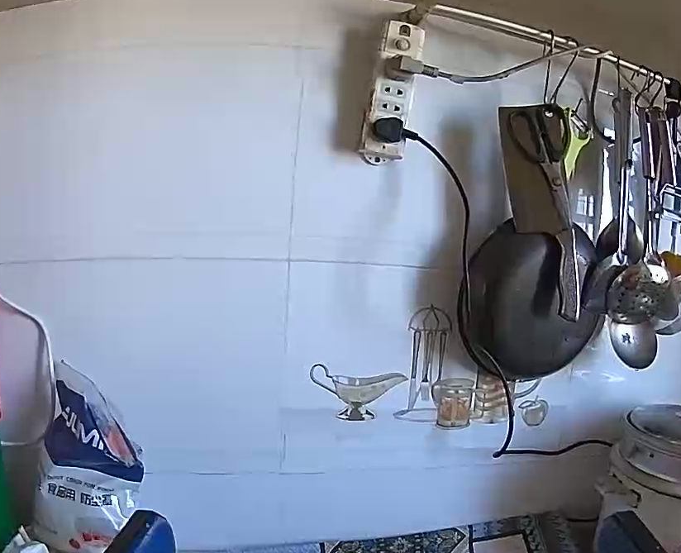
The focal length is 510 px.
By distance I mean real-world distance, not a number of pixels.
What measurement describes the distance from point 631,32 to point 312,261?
1.813 feet

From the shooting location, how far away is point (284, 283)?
0.648m

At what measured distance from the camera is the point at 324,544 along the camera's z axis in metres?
0.659

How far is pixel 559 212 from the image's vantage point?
0.602 m

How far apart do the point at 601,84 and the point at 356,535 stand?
0.797 metres

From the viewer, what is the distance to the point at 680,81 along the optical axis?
66.9 centimetres

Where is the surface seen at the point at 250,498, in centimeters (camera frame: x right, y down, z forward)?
(-13.0, 30.3, 65.1)

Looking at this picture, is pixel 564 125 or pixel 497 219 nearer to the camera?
pixel 564 125

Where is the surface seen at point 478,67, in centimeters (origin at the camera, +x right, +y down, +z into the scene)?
(18.7, -30.5, 66.4)

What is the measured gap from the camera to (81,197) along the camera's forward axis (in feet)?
1.968

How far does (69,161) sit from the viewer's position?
0.595m

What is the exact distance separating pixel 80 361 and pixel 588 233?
0.747 m

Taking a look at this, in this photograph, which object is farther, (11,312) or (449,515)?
(449,515)

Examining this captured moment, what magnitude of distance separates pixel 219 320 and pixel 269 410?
0.448 ft

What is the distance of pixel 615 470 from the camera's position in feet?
2.088

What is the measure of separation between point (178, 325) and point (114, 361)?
102 millimetres

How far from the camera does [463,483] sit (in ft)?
2.298

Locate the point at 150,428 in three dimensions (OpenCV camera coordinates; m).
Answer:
(-0.258, 0.193, 0.625)

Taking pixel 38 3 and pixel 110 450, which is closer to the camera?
pixel 110 450

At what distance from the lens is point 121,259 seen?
61.3 centimetres

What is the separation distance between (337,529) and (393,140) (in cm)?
54.4
